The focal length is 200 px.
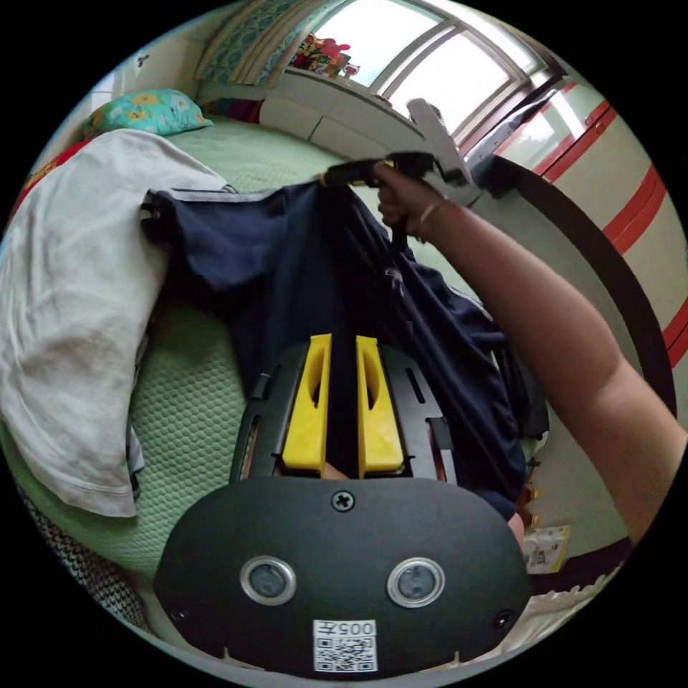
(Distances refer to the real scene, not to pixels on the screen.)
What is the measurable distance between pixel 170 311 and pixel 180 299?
0.054 ft

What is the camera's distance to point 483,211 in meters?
1.231

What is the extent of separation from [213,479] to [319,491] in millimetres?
147

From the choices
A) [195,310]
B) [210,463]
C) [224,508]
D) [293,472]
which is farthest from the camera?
[195,310]

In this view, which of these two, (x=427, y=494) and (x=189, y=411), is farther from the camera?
(x=189, y=411)

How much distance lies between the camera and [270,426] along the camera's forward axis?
7.2 cm

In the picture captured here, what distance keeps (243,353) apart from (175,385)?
7.0 cm

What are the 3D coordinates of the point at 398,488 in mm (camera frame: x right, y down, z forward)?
(15, 40, 49)

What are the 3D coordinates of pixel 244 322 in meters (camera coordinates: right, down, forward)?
(-0.100, -0.026, 0.180)

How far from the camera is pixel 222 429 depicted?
0.145m

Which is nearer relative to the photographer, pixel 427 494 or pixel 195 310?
pixel 427 494

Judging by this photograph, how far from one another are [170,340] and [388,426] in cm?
19.7

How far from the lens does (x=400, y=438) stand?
0.071m

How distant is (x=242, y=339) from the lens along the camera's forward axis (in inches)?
6.95

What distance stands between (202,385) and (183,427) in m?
0.042

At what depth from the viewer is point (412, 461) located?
0.204 feet

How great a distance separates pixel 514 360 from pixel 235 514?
1.923ft

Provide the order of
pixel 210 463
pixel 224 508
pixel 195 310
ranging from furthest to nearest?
pixel 195 310 > pixel 210 463 > pixel 224 508

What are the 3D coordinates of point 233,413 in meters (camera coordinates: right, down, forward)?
(-0.099, 0.057, 0.155)

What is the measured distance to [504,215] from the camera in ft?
3.472

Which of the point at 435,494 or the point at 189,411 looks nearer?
the point at 435,494

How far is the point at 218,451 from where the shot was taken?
0.448 feet

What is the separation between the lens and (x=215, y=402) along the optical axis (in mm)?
151
